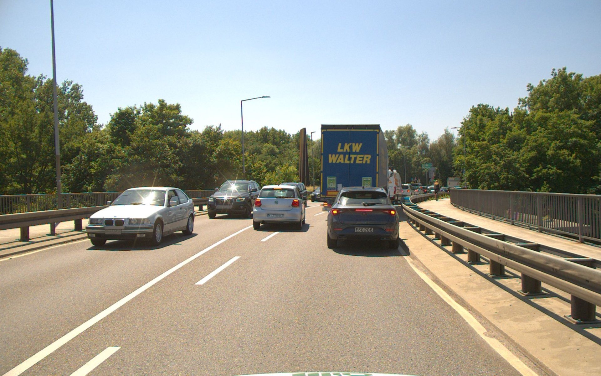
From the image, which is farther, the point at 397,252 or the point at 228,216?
the point at 228,216

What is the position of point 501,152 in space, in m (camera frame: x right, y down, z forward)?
(20.37, -3.19, 52.45)

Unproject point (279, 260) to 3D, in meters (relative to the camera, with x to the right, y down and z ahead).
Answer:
(-0.53, 1.44, 10.11)

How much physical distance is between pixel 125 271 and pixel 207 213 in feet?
54.1

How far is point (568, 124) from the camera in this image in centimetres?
5766

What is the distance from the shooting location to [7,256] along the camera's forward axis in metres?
10.3

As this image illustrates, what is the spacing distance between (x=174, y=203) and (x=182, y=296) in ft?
23.1

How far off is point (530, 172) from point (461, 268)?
4916 cm

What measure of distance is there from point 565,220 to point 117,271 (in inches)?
383

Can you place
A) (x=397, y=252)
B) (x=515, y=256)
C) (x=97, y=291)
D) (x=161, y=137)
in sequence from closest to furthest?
(x=515, y=256) → (x=97, y=291) → (x=397, y=252) → (x=161, y=137)

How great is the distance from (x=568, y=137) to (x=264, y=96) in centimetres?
3747

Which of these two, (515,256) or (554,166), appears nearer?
(515,256)

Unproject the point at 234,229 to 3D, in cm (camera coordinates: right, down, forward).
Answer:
(-234, 139, 1676)

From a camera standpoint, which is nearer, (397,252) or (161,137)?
(397,252)

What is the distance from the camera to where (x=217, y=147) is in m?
48.8

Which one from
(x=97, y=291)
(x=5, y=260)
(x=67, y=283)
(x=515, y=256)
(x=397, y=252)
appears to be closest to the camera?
(x=515, y=256)

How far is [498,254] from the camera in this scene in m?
6.93

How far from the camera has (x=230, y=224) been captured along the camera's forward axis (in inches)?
736

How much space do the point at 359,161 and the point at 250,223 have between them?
598cm

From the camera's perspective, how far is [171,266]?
9240 millimetres

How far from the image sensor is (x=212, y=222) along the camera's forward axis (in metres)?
19.5

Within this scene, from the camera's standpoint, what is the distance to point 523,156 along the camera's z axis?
53.6 m

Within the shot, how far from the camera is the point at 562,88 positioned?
70.2m
